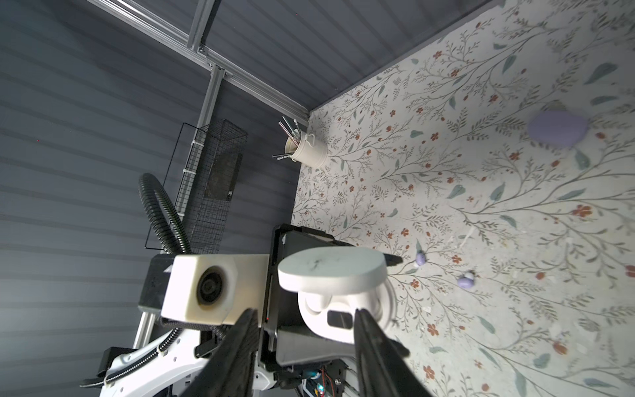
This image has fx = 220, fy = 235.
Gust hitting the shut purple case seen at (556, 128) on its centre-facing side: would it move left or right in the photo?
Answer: Right.
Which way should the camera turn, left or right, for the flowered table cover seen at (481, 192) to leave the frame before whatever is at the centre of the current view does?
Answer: Left.
